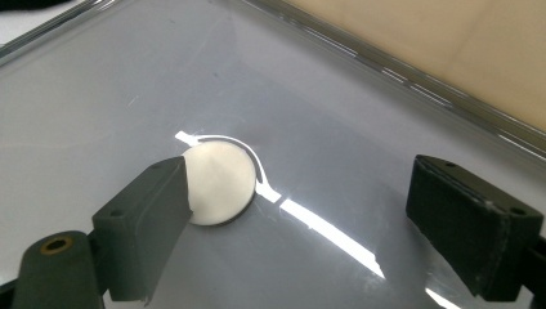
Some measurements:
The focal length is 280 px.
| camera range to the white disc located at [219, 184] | 0.108m. |
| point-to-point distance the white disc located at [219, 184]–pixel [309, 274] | 0.046m. |
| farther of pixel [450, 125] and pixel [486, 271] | Pixel [450, 125]. |
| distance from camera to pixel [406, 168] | 0.113m. |
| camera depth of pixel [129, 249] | 0.055m. |
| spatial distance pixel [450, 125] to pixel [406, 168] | 0.030m. |
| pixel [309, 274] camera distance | 0.096m. |
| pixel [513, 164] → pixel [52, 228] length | 0.183m. |
